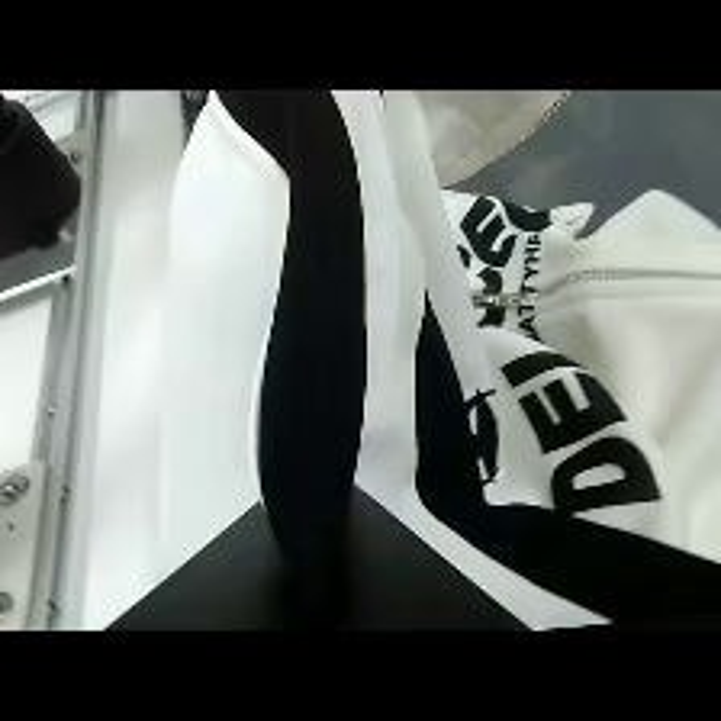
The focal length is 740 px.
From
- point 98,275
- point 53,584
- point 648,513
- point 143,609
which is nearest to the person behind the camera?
point 143,609

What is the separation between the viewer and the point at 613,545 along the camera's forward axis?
26.3cm

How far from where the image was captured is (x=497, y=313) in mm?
352

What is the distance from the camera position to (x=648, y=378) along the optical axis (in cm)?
28.8

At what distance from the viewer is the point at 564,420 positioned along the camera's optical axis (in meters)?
0.294

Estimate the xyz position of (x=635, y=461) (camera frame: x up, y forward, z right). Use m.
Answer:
(-0.023, 0.271, 0.119)

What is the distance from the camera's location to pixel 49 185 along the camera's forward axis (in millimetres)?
565

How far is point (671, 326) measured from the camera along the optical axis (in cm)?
29.2

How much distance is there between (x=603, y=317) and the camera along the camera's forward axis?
306 millimetres

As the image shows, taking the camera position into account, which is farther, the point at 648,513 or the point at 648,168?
the point at 648,168

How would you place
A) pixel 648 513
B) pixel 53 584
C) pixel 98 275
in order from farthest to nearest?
pixel 98 275 → pixel 53 584 → pixel 648 513

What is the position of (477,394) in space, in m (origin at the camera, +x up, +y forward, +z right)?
(0.002, 0.314, 0.070)

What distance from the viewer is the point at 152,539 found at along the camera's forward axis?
393 millimetres

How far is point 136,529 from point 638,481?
255 mm

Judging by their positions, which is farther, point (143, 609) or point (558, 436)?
point (558, 436)

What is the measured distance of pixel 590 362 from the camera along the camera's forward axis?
0.304 metres

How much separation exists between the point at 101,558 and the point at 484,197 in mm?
280

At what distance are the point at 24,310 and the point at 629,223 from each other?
415 millimetres

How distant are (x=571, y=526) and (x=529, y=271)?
132 millimetres

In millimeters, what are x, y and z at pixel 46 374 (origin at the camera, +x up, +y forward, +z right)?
(16, 491, -177)

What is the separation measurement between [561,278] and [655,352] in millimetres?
57

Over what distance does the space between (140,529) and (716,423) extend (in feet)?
0.919

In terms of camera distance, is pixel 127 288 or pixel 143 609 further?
pixel 127 288
